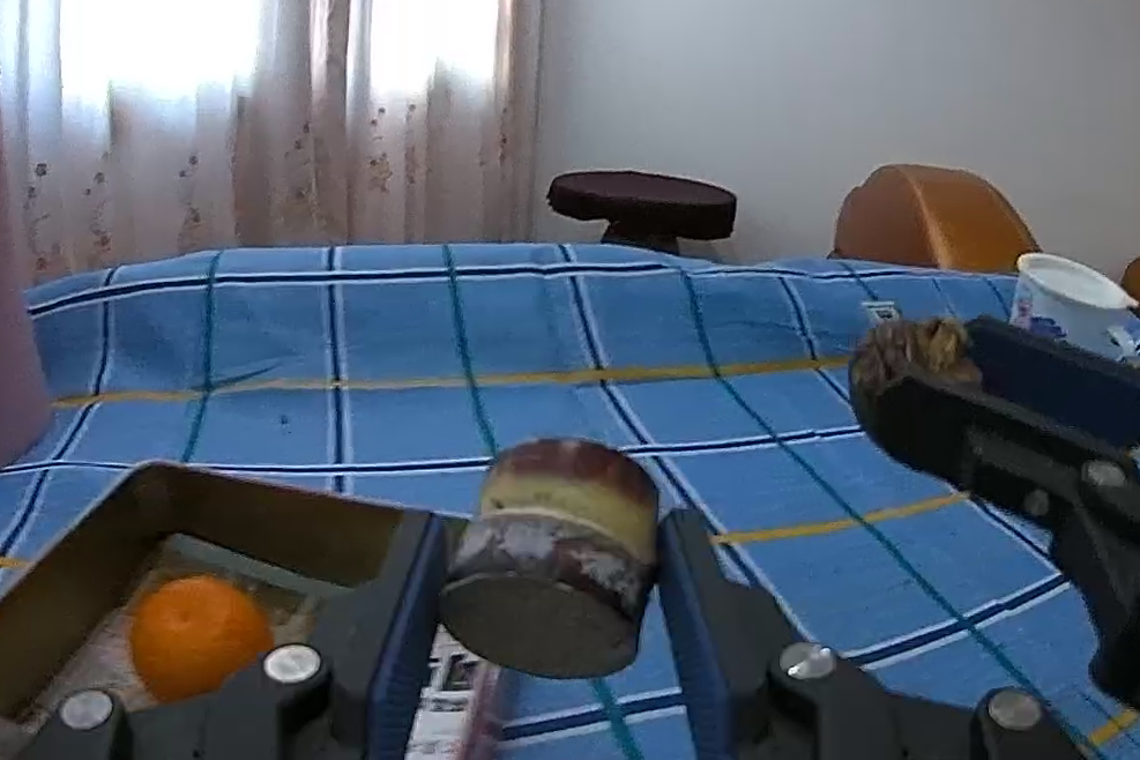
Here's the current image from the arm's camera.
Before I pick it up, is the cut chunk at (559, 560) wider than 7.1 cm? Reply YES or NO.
NO.
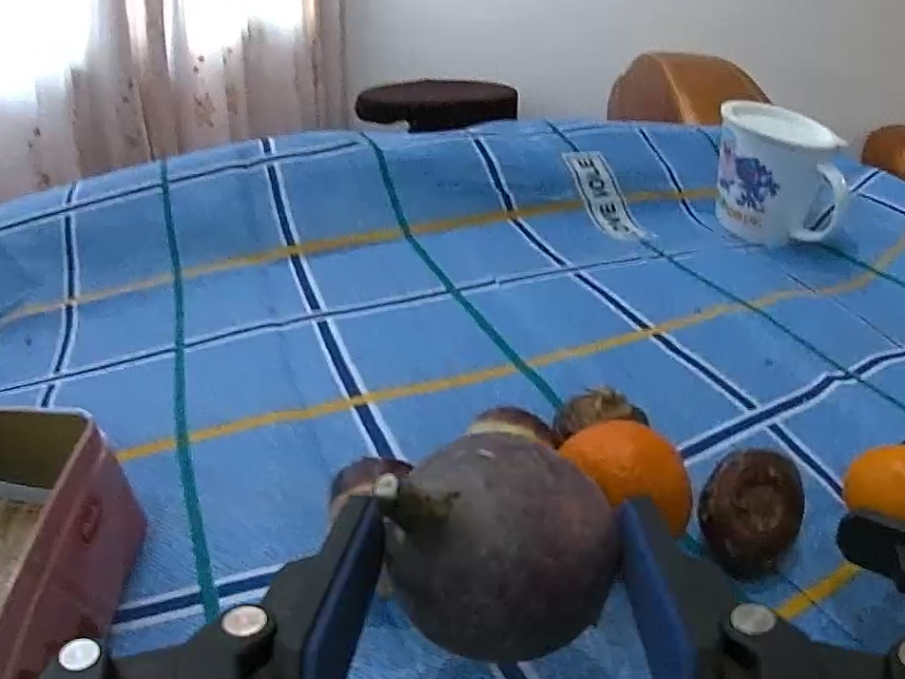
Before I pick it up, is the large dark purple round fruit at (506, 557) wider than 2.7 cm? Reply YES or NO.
YES.
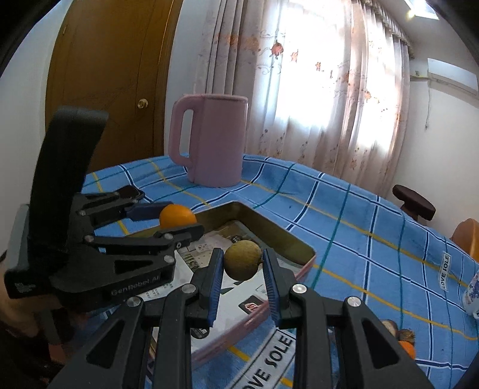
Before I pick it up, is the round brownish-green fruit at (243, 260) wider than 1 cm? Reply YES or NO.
YES.
